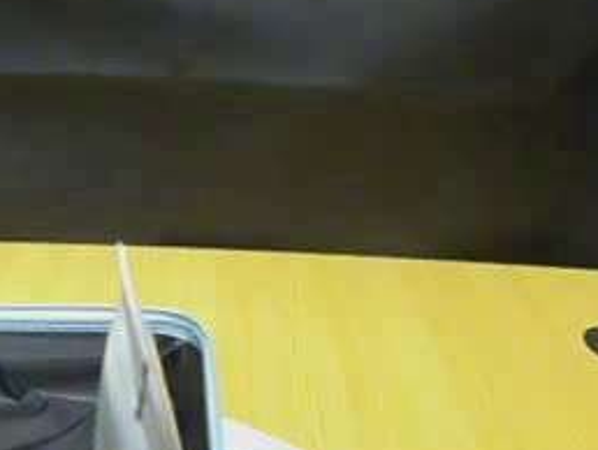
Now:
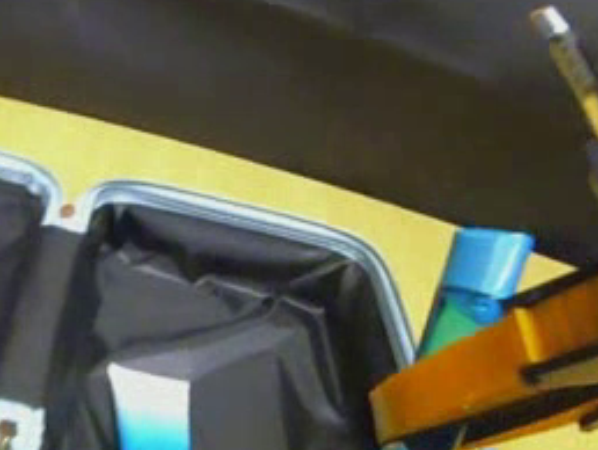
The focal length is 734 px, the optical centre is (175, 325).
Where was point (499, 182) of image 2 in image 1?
[410, 194]
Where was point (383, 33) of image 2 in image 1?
[212, 69]
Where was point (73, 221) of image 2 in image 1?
out of view
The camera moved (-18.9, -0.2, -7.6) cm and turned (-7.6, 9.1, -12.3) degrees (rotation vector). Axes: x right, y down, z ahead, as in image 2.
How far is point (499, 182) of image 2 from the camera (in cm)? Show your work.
In image 1: (410, 194)
Lens distortion: too large to triangulate
Depth by eye ≈ 71.5 cm
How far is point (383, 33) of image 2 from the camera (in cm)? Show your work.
In image 1: (212, 69)
Lens distortion: too large to triangulate
Depth by eye ≈ 60.3 cm
